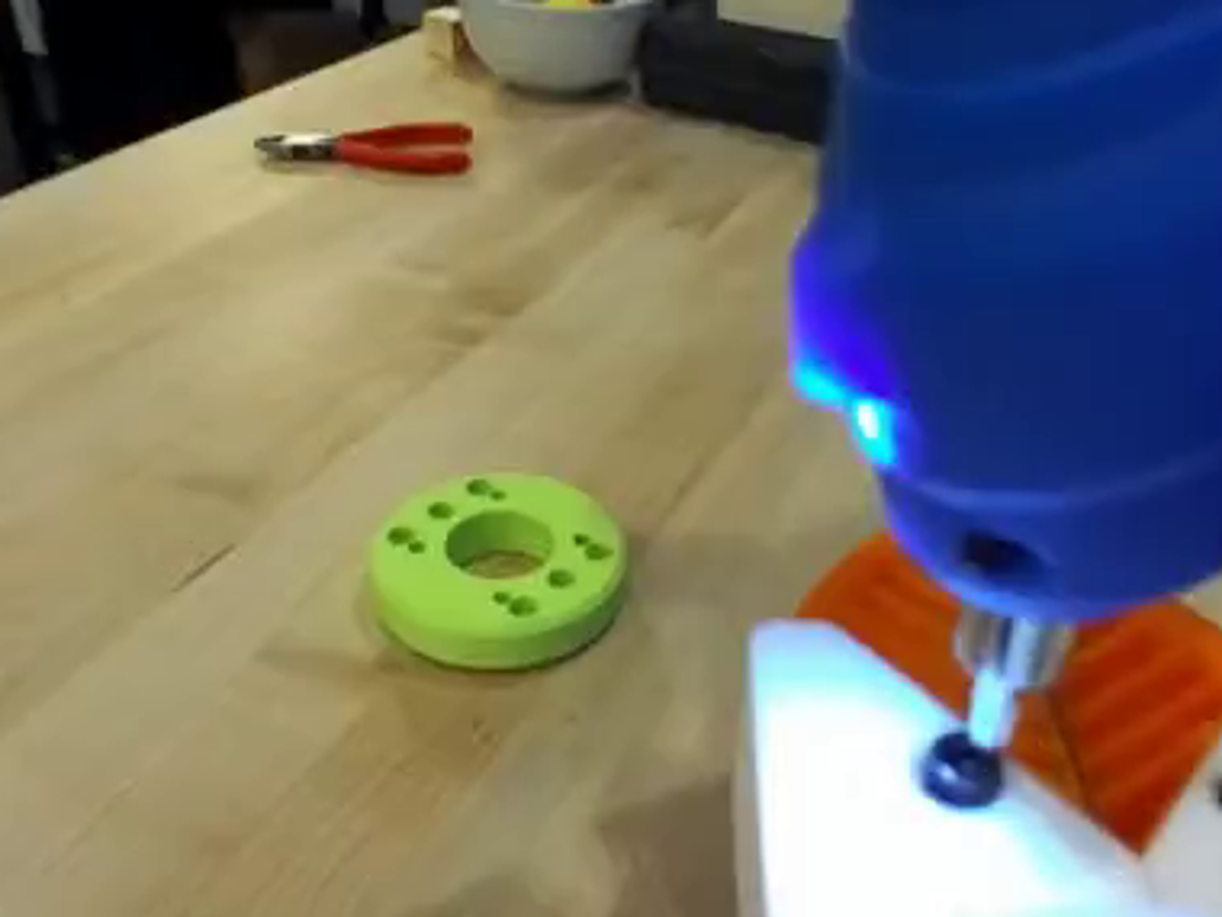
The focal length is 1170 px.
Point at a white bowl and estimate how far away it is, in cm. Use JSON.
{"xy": [551, 27], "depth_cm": 79.9}
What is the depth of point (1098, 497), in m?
0.11
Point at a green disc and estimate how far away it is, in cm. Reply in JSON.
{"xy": [496, 567], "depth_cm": 42.6}
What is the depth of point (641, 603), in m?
0.42
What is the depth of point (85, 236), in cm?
62.5
